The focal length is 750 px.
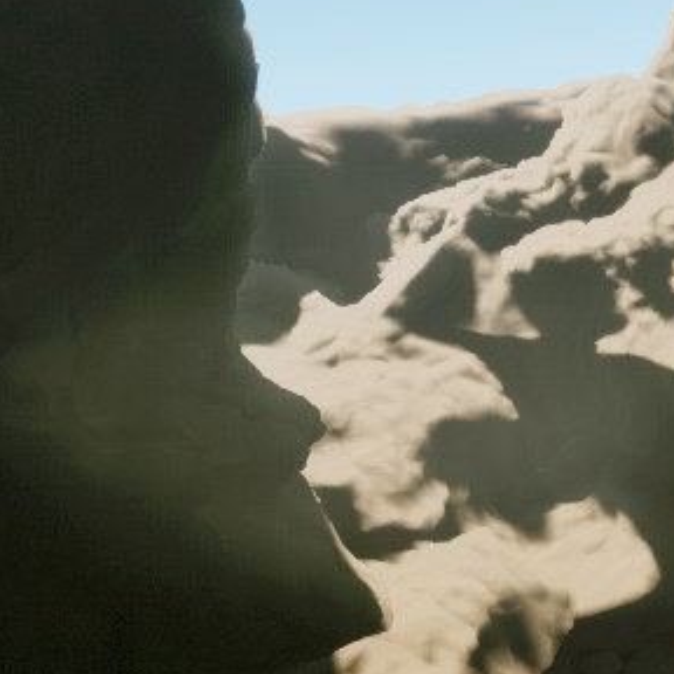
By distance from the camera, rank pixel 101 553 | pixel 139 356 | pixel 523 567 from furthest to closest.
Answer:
pixel 523 567
pixel 139 356
pixel 101 553

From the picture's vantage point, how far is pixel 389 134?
2954 inches

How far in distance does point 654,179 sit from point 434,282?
14765 millimetres

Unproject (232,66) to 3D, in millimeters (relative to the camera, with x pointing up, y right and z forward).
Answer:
(8019, -2911, 23727)

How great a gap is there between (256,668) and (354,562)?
5666 mm

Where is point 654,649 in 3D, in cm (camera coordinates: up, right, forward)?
(-1445, 1466, 3198)

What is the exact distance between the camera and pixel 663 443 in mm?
36777

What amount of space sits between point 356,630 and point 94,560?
7495 mm

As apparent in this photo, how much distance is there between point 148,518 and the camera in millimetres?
19563

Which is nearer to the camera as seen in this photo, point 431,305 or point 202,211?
point 202,211

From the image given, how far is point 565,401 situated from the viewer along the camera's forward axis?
4240cm

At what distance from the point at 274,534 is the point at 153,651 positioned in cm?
569

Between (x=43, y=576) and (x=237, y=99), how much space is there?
14344 mm

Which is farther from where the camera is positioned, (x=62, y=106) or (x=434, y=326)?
(x=434, y=326)

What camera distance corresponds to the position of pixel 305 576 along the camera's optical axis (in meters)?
21.1

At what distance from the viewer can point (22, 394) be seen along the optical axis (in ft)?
65.6

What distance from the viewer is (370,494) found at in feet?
111

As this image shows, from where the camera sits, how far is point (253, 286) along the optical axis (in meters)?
53.3

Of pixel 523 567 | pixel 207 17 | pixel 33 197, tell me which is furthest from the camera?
pixel 523 567

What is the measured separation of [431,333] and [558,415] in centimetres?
913

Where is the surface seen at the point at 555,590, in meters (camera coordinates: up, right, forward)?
(-11.28, 9.75, 31.46)

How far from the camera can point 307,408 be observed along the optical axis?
2593 centimetres

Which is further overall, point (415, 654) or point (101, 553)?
point (415, 654)
